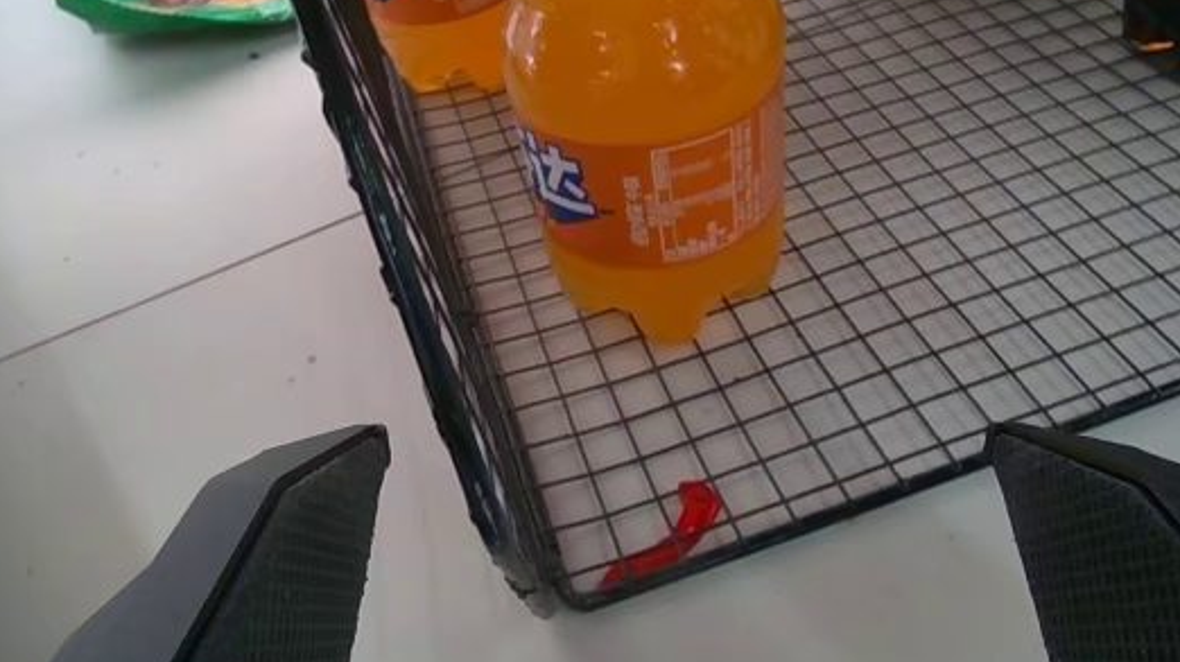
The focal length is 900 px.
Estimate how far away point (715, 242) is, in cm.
21.1
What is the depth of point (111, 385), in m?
0.25
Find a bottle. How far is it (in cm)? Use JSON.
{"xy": [643, 30], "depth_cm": 17.3}
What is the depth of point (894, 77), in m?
0.30
